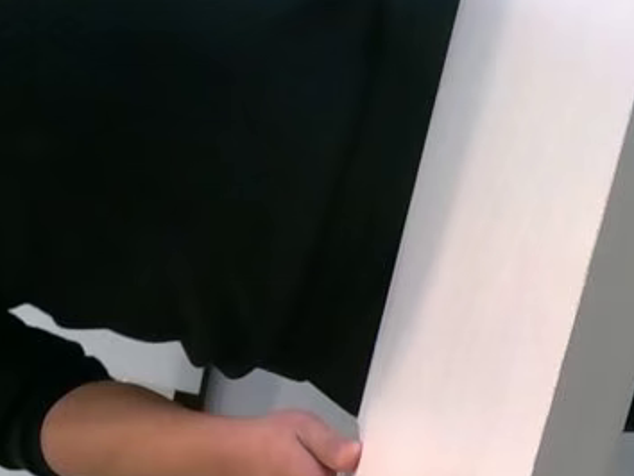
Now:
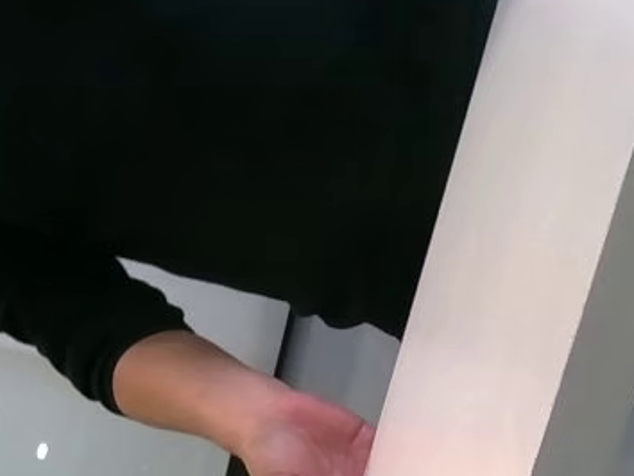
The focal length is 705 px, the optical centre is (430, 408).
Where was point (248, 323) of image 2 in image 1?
hidden
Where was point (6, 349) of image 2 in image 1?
out of view
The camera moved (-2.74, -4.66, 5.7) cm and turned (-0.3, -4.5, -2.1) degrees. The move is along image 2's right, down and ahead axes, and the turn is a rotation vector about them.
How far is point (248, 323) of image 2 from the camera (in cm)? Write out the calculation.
Same point in image 1: hidden, so can't triangulate
Depth by eye ≈ 120.6 cm
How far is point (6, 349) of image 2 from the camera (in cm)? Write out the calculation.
Same point in image 1: out of view, so can't triangulate
Depth by eye ≈ 119.7 cm
